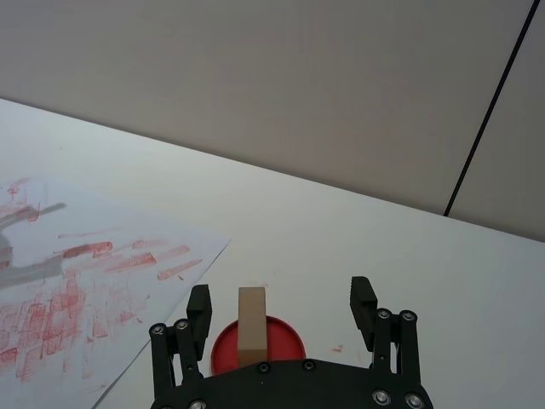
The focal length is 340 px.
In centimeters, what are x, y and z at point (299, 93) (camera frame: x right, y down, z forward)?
(3.3, -12.6, 37.8)

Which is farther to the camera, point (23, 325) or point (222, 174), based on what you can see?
point (222, 174)

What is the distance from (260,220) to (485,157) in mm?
239

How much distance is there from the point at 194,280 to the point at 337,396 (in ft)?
0.713

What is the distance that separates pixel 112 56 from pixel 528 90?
485 mm

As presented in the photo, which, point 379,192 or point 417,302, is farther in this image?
point 379,192

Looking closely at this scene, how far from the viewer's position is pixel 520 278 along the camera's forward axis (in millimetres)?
312

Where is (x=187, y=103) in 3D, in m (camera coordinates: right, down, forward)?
(-0.111, -0.136, 0.451)

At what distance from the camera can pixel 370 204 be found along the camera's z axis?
393 mm

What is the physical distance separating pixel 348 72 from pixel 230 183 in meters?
0.188

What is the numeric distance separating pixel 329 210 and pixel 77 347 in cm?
27.0

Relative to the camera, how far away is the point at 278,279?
306 millimetres

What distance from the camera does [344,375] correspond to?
0.106 m

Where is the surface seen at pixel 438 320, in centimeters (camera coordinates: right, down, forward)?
(14.0, 9.6, 27.6)

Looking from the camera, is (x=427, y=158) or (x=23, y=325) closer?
(x=23, y=325)

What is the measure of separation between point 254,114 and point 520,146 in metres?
0.283

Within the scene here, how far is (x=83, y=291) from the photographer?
0.912 feet

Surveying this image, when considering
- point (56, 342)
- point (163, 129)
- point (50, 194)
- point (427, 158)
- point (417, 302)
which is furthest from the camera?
point (163, 129)

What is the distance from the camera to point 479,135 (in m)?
0.325

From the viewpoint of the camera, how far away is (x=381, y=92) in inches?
13.43

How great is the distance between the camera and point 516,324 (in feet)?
0.902

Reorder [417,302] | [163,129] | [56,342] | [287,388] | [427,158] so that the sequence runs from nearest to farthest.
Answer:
[287,388] → [56,342] → [417,302] → [427,158] → [163,129]

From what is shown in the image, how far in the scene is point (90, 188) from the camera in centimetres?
39.8
